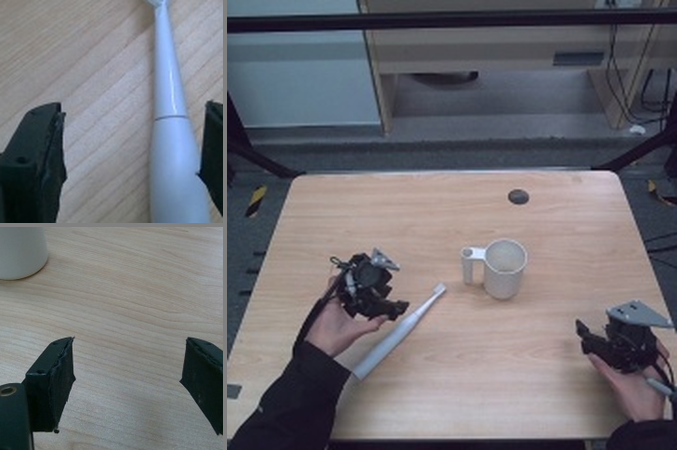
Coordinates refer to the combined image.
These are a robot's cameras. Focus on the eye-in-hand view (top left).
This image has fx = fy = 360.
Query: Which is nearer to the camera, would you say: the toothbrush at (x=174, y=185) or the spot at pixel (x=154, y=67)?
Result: The toothbrush at (x=174, y=185), it seems.
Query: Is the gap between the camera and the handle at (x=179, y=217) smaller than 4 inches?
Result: no
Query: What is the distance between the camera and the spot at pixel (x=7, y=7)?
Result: The depth is 186 millimeters.
